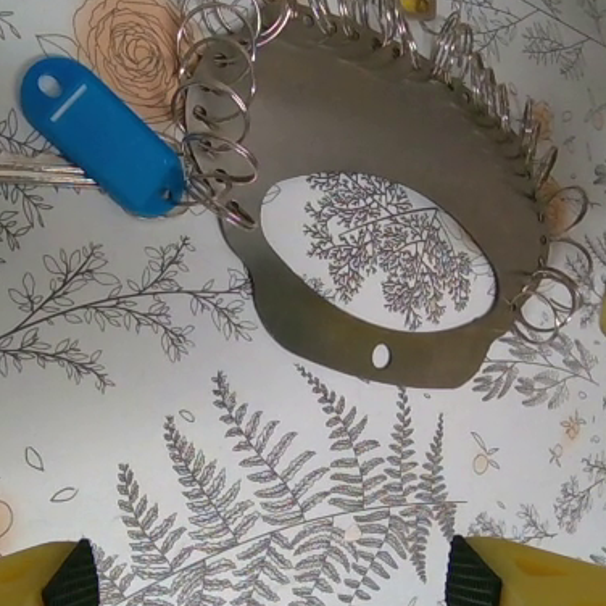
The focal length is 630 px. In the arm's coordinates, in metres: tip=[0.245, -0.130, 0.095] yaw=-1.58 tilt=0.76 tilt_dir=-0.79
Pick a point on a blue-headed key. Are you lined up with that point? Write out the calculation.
Blue-headed key: pixel (99, 134)
Going straight down, the gripper lands at: (92, 489)
Offset right in the picture ≈ 0.000 m
Offset up in the picture ≈ 0.091 m
Picture right, in the arm's axes = (cos(yaw), sin(yaw)) = (cos(-1.58), sin(-1.58)) = (-0.009, -1.000)
Picture up, in the arm's axes = (-sin(yaw), cos(yaw)) = (1.000, -0.009)
Move = offset right * picture right + offset up * picture up = 0.000 * (-0.009, -1.000) + 0.091 * (1.000, -0.009) = (0.091, -0.001) m
New position = tip + move = (0.245, -0.130) + (0.091, -0.001) = (0.336, -0.131) m
Distance to move = sqrt(0.091^2 + (-0.001)^2) = 0.091 m
Lined up (within 0.02 m)? 0.091 >= 0.02, so no
